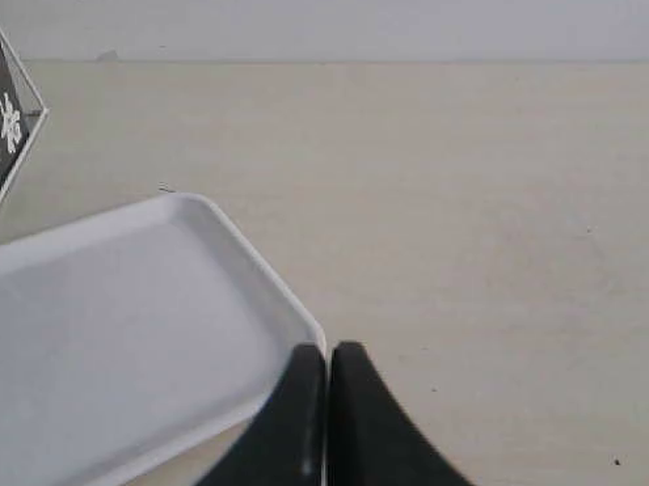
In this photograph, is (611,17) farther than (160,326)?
Yes

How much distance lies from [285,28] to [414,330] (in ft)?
1.29

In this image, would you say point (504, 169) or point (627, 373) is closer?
point (627, 373)

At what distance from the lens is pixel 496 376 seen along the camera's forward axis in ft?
1.12

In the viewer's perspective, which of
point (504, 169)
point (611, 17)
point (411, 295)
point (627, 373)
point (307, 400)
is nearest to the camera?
point (307, 400)

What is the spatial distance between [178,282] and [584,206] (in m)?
0.29

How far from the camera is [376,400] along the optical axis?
9.5 cm

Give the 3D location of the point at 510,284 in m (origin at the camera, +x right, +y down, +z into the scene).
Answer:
(0.114, 0.026, 0.396)

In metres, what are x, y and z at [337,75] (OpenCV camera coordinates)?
(0.013, -0.168, 0.642)

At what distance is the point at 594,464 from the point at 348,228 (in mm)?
209

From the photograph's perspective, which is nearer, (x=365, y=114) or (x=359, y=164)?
(x=359, y=164)

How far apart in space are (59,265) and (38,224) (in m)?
0.06

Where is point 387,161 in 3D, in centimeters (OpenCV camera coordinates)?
(5.0, -6.5, 51.0)

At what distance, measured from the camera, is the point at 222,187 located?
479 millimetres

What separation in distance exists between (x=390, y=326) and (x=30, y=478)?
19.1 centimetres

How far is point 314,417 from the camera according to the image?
90 millimetres

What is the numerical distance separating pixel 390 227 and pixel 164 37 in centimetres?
35.3

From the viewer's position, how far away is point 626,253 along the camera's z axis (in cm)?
42.0

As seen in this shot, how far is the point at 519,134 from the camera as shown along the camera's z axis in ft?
1.79

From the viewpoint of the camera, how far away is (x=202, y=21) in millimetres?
639

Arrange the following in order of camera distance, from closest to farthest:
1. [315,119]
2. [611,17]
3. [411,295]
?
[411,295] < [315,119] < [611,17]

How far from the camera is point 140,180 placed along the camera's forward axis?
0.49 m

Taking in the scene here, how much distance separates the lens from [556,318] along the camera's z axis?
37.4 cm
